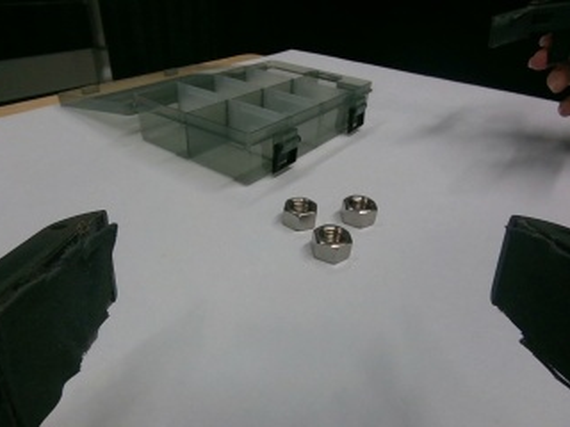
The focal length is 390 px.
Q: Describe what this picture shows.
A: Three shiny metal hex nuts sit on a white surface in front of an open translucent compartment box, with dark gripper fingers at the left and right edges and part of a hand at the upper right.
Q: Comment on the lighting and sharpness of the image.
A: Dim lighting, slightly soft and grainy
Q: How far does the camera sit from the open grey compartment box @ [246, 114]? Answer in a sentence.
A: That's 12.5 in.
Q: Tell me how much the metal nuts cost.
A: The photo doesn't show the price of the nuts, so I can't tell.
